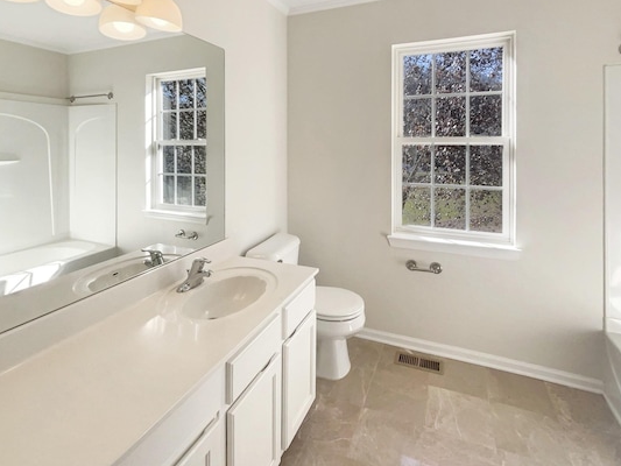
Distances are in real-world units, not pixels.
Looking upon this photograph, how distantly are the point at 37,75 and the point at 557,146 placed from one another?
8.14ft

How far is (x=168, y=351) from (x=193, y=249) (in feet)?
2.65

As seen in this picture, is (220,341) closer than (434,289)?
Yes

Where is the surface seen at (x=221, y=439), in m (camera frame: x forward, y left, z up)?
(1.05, 0.27, -0.62)

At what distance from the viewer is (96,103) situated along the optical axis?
1253 mm

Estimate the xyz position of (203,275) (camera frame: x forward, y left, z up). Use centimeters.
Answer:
(163, 50, -20)

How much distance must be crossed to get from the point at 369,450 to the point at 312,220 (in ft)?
5.36

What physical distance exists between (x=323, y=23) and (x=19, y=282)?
249 centimetres

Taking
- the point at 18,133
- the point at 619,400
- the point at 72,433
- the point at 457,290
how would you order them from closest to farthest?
the point at 72,433
the point at 18,133
the point at 619,400
the point at 457,290

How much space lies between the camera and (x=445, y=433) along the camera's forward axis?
1.79 m

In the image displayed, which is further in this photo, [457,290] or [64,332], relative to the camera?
[457,290]

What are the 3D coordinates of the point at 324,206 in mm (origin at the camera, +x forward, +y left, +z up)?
(2762, -109, 200)

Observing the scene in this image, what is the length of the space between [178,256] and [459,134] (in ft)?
6.37

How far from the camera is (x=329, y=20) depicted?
2.60 metres

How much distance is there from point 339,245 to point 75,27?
201cm

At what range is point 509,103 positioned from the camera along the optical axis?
7.33 feet

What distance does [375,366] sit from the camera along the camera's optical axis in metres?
2.39

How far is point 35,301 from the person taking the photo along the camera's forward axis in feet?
3.53

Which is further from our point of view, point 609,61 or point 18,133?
point 609,61

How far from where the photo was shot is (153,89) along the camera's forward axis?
152 cm

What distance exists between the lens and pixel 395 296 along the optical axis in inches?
103

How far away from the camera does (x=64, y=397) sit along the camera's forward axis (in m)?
0.84

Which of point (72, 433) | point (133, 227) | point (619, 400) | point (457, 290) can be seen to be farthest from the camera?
point (457, 290)
